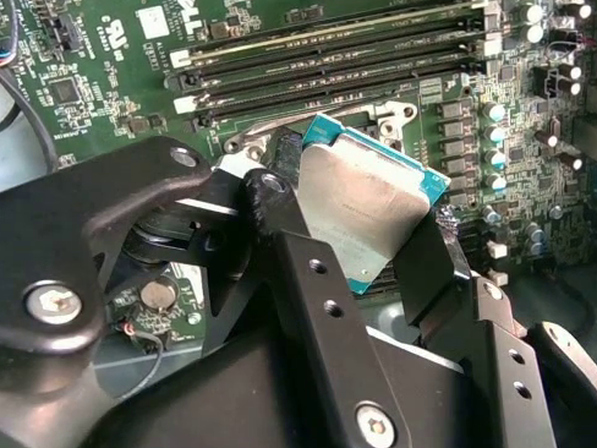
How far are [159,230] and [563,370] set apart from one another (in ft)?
0.302

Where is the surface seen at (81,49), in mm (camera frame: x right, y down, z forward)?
(-104, -84, 236)

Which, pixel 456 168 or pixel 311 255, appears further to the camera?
pixel 456 168

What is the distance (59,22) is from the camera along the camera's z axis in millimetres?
226

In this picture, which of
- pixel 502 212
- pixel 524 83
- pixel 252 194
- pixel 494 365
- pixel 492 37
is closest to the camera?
pixel 494 365

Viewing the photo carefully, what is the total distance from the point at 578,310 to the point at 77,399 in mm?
275

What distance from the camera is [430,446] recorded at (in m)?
0.073

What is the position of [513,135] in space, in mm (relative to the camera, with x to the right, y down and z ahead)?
(118, -49, 258)

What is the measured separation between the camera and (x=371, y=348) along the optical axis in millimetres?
77

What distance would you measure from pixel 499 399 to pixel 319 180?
0.248ft

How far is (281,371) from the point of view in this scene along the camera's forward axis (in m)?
0.075

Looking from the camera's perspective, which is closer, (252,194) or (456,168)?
(252,194)

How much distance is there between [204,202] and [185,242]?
10mm

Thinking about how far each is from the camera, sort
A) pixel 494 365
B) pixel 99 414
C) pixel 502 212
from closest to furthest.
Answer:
pixel 99 414 < pixel 494 365 < pixel 502 212

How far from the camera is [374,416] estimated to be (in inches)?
2.56

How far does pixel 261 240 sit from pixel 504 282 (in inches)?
8.78

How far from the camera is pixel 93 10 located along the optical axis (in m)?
0.229

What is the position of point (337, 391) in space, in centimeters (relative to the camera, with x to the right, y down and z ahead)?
(0.5, 2.3, 6.6)

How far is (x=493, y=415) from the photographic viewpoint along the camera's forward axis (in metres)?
0.077

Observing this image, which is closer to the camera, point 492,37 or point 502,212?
point 492,37

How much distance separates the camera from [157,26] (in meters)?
0.232

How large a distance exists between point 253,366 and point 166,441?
0.72 inches

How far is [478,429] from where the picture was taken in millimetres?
78
